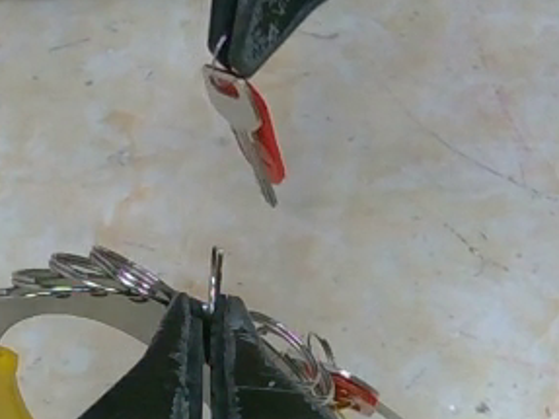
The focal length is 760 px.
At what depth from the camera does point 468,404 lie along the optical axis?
0.910 ft

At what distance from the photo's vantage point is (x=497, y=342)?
0.291m

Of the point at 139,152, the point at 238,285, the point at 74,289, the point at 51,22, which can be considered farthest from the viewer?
the point at 51,22

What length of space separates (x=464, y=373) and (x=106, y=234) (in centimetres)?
16.7

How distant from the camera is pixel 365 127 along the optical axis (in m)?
0.364

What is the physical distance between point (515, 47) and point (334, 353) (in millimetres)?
184

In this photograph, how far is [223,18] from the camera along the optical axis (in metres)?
0.211

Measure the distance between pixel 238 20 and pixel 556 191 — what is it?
0.588 ft

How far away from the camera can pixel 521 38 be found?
38.4 centimetres

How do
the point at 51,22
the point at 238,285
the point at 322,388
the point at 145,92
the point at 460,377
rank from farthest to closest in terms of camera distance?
1. the point at 51,22
2. the point at 145,92
3. the point at 238,285
4. the point at 460,377
5. the point at 322,388

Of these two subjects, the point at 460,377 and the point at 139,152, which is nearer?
the point at 460,377

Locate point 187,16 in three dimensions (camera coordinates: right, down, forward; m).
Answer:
(-0.053, -0.110, 0.433)

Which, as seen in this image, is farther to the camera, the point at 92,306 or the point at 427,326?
the point at 427,326

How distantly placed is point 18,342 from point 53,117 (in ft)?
0.440

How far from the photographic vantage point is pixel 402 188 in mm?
339

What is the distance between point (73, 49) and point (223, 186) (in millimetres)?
146

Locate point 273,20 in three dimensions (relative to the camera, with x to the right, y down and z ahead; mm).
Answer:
(-2, -53, 214)

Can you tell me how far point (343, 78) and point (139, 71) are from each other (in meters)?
0.112

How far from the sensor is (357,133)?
362 millimetres

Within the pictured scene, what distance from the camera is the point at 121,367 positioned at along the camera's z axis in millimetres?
304

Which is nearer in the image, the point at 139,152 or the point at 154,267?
the point at 154,267

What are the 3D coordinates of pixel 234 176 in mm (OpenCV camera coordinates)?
(-22, -15, 356)

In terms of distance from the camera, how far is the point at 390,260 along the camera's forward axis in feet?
1.044
